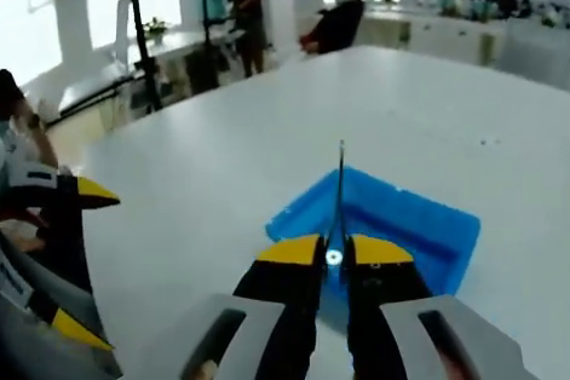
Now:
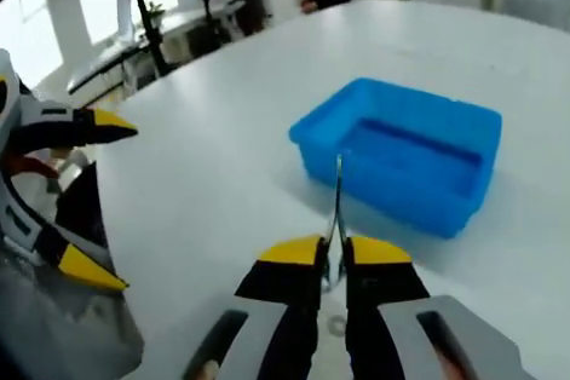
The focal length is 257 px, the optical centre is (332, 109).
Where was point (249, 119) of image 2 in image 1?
[233, 185]
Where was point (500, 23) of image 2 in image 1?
[497, 83]
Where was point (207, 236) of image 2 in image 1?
[188, 303]
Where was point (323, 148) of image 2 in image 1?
hidden
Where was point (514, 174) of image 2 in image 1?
[487, 270]
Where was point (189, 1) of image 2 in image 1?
[192, 22]
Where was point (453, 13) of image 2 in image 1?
[451, 70]
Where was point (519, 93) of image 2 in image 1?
[508, 174]
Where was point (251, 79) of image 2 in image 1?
[239, 135]
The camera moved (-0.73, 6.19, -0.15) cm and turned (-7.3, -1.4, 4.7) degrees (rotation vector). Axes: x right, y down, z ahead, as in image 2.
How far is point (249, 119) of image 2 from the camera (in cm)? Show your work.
Same point in image 1: (233, 185)
Lens distortion: too large to triangulate
Depth: about 35.5 cm
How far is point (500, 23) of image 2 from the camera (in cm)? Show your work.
Same point in image 1: (497, 83)
Lens distortion: too large to triangulate
Depth: about 65.4 cm
